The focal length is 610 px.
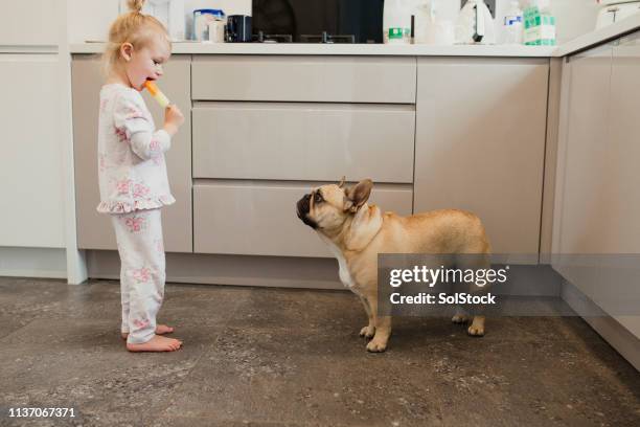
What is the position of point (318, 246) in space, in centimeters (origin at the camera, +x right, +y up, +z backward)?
(-1, -14, -256)

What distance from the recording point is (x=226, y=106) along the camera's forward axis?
2.54 metres

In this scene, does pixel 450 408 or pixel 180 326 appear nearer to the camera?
pixel 450 408

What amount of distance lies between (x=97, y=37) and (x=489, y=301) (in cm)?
205

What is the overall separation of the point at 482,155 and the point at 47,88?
185cm

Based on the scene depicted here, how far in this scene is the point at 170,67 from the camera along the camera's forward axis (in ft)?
8.29

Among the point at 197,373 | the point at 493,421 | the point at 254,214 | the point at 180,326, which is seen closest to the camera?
the point at 493,421

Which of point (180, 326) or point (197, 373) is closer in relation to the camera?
point (197, 373)

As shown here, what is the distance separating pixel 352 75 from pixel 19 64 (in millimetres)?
1417

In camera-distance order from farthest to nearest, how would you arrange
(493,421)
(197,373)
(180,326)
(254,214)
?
1. (254,214)
2. (180,326)
3. (197,373)
4. (493,421)

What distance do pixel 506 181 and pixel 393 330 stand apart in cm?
81

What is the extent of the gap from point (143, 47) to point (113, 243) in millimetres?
1127

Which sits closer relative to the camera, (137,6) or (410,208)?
(137,6)

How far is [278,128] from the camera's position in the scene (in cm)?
252

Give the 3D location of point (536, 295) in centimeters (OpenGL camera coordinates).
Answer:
(93, -35, -259)

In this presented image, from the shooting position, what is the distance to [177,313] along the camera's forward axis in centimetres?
229

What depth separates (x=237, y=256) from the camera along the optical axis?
2674 millimetres

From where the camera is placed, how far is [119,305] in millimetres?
2371

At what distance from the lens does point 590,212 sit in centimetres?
201

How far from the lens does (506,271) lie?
2.53 m

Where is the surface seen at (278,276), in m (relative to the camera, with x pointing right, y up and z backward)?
(-0.18, -0.28, -2.67)

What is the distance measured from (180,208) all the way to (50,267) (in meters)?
0.69

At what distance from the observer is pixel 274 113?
8.25ft
